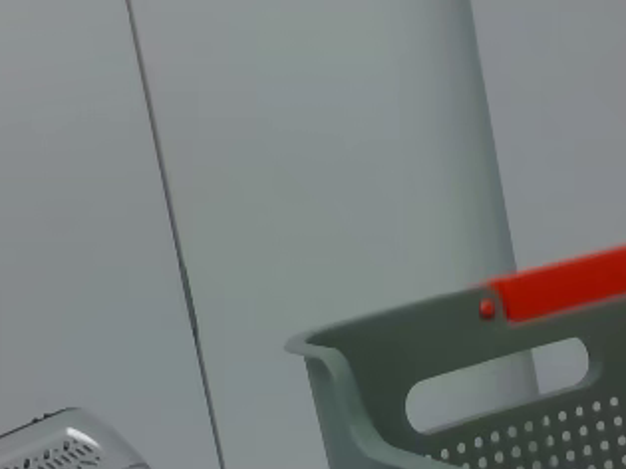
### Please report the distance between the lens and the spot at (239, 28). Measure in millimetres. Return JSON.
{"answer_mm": 865}

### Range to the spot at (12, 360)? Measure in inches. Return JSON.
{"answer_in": 31.8}

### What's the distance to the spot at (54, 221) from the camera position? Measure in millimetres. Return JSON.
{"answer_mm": 815}

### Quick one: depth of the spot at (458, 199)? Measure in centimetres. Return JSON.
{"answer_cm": 94.8}

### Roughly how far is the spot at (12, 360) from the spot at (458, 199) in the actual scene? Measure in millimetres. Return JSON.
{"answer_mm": 364}

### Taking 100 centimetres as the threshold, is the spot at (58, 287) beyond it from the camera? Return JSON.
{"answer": false}

